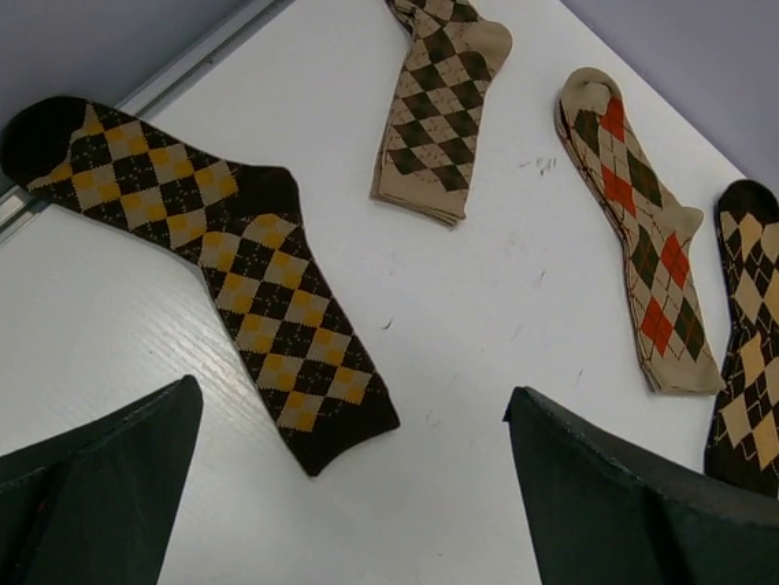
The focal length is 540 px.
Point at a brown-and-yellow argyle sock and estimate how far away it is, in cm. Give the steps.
Location: (84, 156)
Edges: (71, 97), (399, 422)
Size in the image = √((399 − 71)² + (422 − 97)²) = 462 px
Actual size ≈ 31.0 cm
Depth = focal length × actual size / size in the image = 540 × 31.0 / 462 = 36.2 cm
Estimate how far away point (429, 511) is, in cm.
37.0
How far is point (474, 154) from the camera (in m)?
0.440
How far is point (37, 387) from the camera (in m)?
0.316
